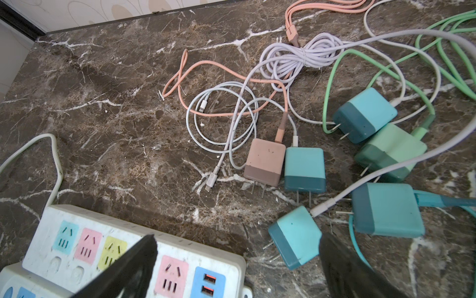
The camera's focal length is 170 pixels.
Operator: Sweeping a sheet leftward across the whole view, which ends up covered last: the teal plug located at column 295, row 237 or the long white power strip located at column 150, row 276?
Robot: The long white power strip.
Operator: After img = np.flipud(img), which side of the long white power strip located at column 150, row 276 is the teal plug located at column 295, row 237 on, left or right?
Robot: Right.
Operator: With two side-by-side cameras at this spot, which would have the smaller pixel offset between views: the long white power strip located at column 150, row 276 or the pink plug located at column 265, row 165?
Robot: The pink plug.
Operator: If the teal plug located at column 295, row 237 were perfectly sharp in this shot, would any blur on the long white power strip located at column 150, row 276 come from it being behind the focus or in front of the focus?
Robot: In front of the focus.
Operator: Taking the top-left corner as the origin, which would have the minimum y pixel coordinate, the pink plug located at column 265, row 165 or the teal plug located at column 295, row 237?
Robot: The pink plug.
